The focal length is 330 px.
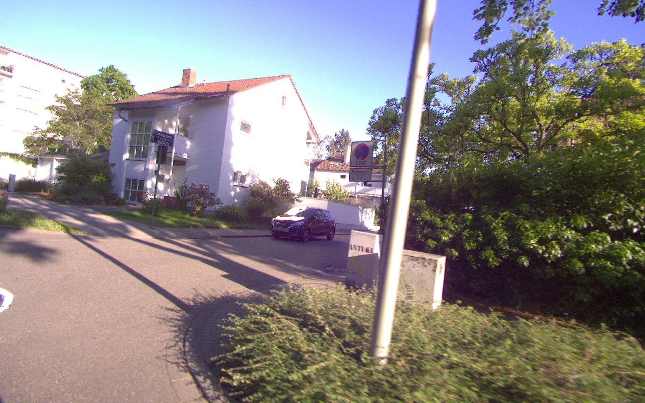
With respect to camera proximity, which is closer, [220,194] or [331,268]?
[331,268]

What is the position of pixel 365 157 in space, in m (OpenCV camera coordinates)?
(0.98, -1.19, 7.73)

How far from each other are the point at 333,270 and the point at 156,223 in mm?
7750

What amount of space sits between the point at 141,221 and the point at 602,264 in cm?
1345

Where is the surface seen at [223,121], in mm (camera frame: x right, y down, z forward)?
(-5479, -4662, 18031)

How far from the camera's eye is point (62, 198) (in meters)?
16.7

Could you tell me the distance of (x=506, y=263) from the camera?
6.08 metres

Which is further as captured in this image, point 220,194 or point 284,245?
point 220,194

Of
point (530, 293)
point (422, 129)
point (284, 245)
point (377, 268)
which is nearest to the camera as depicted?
point (422, 129)

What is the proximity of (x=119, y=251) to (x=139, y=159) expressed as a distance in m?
13.8

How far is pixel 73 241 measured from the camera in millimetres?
8070

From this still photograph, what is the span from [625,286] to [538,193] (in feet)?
6.33

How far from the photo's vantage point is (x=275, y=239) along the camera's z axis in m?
14.5

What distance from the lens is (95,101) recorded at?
121 feet

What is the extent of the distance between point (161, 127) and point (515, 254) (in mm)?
19219

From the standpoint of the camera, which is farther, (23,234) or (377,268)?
(23,234)

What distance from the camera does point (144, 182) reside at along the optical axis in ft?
61.5

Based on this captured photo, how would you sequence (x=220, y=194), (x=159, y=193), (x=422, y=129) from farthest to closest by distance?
1. (x=159, y=193)
2. (x=220, y=194)
3. (x=422, y=129)

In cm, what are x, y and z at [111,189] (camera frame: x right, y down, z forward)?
(-1472, -142, 2291)

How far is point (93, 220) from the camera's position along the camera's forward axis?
457 inches

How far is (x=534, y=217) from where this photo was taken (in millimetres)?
5976

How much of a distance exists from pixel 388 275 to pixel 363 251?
292 cm

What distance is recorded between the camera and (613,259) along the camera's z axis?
5.16 metres
